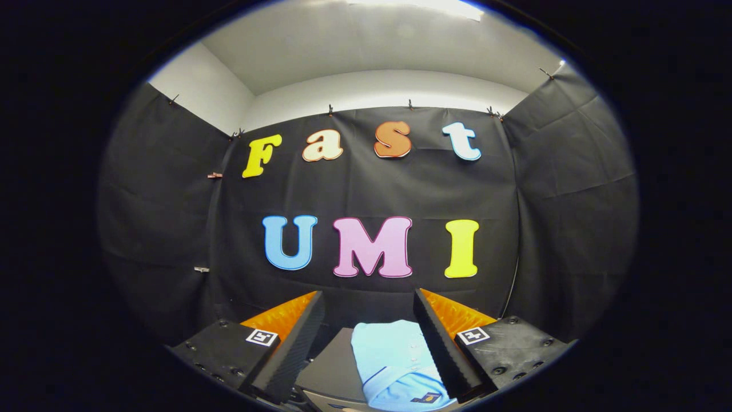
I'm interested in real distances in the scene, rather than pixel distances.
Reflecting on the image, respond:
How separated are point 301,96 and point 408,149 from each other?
1.658 metres

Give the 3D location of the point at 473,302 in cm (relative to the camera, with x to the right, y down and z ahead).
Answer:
(47.8, 47.7, 68.4)

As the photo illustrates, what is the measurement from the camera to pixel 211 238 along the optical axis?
0.888 metres

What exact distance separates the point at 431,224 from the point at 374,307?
50.5 cm

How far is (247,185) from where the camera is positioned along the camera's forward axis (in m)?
0.995

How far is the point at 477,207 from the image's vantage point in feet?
2.602

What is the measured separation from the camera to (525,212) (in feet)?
2.342

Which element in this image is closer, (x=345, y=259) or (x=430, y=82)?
(x=345, y=259)

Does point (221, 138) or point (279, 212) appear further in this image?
point (221, 138)

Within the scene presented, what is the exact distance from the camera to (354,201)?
88.3 centimetres

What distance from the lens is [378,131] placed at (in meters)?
0.955

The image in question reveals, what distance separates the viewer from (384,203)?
2.824ft

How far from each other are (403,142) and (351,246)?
665 millimetres

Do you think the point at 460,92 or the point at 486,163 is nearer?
the point at 486,163

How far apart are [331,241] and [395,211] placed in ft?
1.101

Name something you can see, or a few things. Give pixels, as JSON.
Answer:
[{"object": "folded light-blue shirt", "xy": [394, 360]}]

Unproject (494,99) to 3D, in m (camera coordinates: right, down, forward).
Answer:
(1.410, -1.506, 1.379)

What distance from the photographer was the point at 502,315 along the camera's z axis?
64.6cm
